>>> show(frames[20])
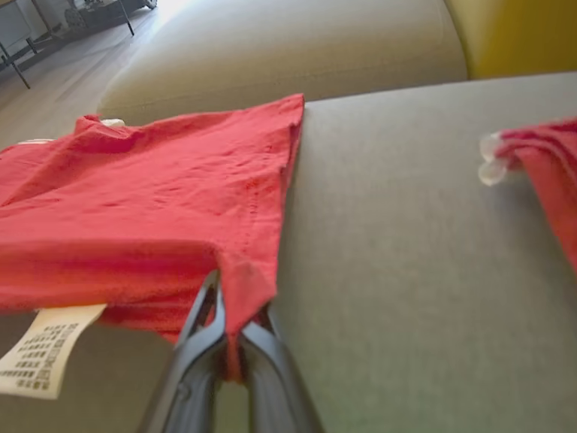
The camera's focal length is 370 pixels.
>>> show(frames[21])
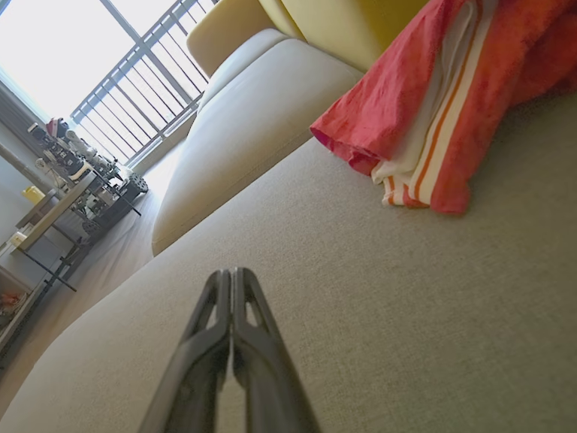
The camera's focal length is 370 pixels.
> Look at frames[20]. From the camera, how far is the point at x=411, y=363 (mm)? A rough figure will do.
159 mm.
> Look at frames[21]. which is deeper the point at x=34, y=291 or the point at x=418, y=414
The point at x=34, y=291.
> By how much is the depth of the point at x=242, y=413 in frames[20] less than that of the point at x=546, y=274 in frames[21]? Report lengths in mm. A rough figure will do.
26 mm.
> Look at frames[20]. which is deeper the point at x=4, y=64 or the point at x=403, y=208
The point at x=4, y=64.
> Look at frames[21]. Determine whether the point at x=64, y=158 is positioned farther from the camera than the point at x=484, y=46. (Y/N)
Y.
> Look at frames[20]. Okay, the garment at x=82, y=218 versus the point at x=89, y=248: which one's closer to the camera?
The point at x=89, y=248.
